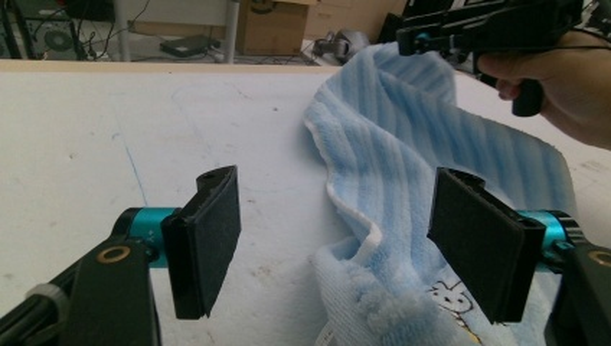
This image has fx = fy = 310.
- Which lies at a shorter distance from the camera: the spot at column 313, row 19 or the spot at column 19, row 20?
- The spot at column 19, row 20
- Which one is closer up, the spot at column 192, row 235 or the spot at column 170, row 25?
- The spot at column 192, row 235
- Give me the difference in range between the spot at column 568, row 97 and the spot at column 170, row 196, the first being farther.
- 4 cm
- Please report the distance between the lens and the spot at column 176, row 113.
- 28 cm
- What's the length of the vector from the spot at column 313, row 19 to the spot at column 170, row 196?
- 283 cm
